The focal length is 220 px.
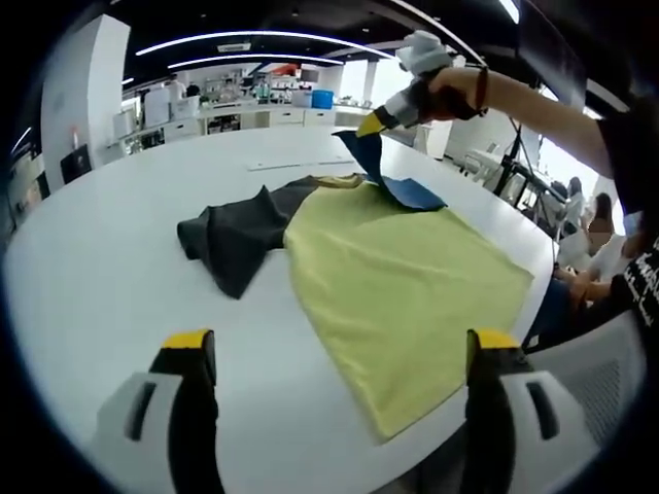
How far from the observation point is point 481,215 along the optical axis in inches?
17.80

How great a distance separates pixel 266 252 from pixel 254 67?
704.4 centimetres

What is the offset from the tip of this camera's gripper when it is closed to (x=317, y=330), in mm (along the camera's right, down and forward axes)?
(-17, 33, 66)

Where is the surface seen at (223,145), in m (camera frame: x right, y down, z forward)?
(-0.407, -0.341, 0.642)

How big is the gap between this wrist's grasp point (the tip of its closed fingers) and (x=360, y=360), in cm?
7.4

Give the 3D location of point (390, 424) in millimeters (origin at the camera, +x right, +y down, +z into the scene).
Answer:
(41, 145, 123)

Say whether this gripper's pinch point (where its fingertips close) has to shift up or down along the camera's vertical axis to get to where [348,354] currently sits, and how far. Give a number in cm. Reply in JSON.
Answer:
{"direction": "down", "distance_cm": 4.9}

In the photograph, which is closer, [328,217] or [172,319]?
[172,319]

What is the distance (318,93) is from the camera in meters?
2.284

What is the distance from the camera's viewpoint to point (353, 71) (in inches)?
206.81

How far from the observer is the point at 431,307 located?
0.733 feet

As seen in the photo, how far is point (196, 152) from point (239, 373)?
2.353 feet

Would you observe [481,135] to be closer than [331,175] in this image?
No

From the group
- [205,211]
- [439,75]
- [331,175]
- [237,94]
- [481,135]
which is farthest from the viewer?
[237,94]

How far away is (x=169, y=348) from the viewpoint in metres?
0.063

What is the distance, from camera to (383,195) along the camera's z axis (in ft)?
1.399

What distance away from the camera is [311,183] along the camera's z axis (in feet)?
1.387

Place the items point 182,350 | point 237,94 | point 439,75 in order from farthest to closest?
point 237,94
point 439,75
point 182,350

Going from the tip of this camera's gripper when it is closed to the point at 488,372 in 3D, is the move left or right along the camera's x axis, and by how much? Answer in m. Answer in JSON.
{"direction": "right", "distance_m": 0.063}

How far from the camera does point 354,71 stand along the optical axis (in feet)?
17.182

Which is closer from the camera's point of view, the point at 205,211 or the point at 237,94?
the point at 205,211

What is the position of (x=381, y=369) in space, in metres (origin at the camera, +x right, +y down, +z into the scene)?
(0.037, 0.112, 0.163)

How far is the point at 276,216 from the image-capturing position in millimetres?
310

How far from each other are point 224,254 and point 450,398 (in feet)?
0.938

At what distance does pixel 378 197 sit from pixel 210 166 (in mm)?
434

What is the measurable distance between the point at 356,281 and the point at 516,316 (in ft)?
0.784

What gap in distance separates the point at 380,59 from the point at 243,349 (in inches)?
279.36
